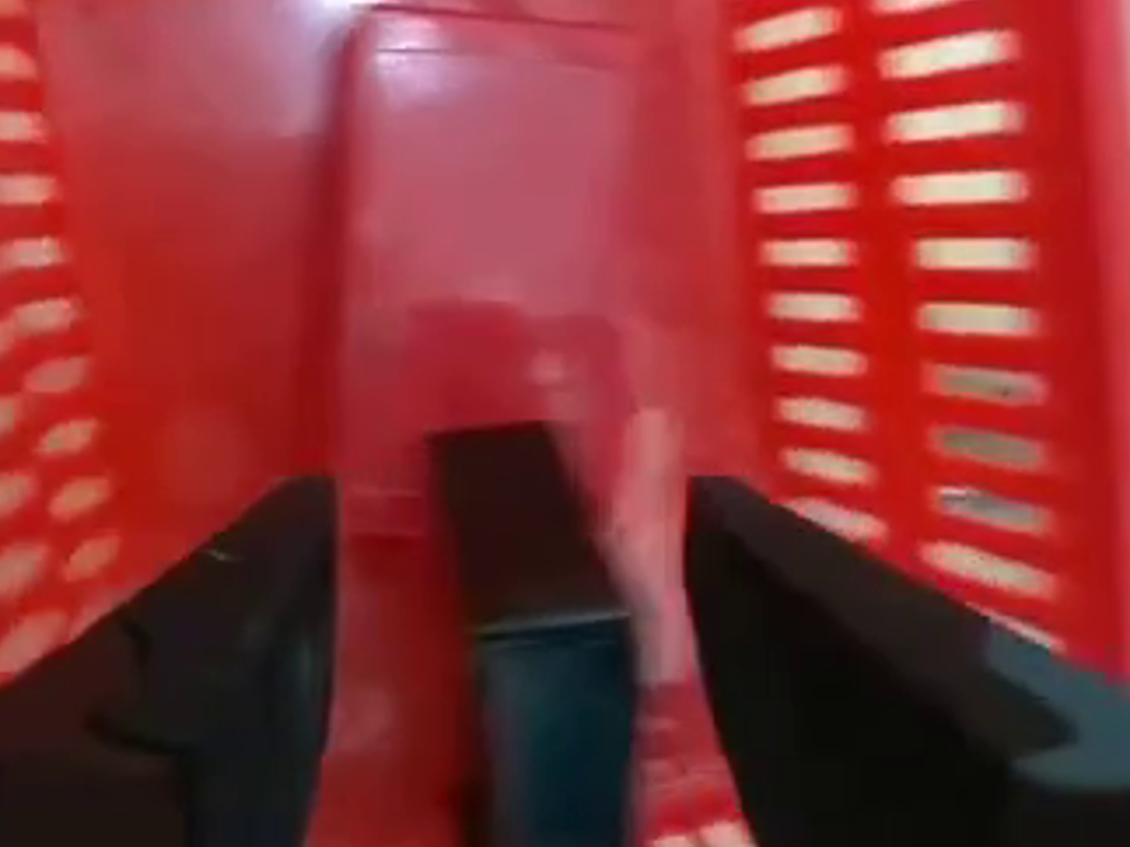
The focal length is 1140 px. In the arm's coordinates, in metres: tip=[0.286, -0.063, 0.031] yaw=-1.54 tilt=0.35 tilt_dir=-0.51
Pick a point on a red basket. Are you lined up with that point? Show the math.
Red basket: at (442, 110)
Where the gripper would land: (498, 503)
Offset right in the image ≈ -0.003 m
Offset up in the image ≈ 0.042 m
Image right, in the arm's axes = (cos(yaw), sin(yaw)) = (cos(-1.54), sin(-1.54)) = (0.031, -1.000)
Image up, in the arm's axes = (-sin(yaw), cos(yaw)) = (1.000, 0.031)
Move = offset right * image right + offset up * image up = -0.003 * (0.031, -1.000) + 0.042 * (1.000, 0.031) = (0.042, 0.004) m
New position = tip + move = (0.286, -0.063) + (0.042, 0.004) = (0.328, -0.059) m
Distance to move = sqrt(0.042^2 + 0.004^2) = 0.042 m
Lined up (within 0.02 m)? 0.042 >= 0.02, so no
